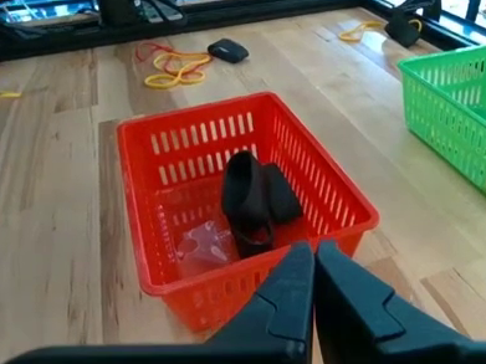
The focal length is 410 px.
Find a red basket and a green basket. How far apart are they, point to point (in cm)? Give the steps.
Red basket: at (178, 145), depth: about 28.9 cm
Green basket: at (474, 86), depth: about 36.6 cm
Difference across the image: about 25.7 cm
Depth difference = 36.6 - 28.9 = 7.7 cm
Total distance = sqrt(difference across the image^2 + depth difference^2) = sqrt(25.7^2 + 7.7^2) = 26.8 cm
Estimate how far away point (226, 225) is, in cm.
27.1
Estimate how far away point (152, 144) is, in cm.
28.2
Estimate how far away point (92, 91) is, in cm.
44.5
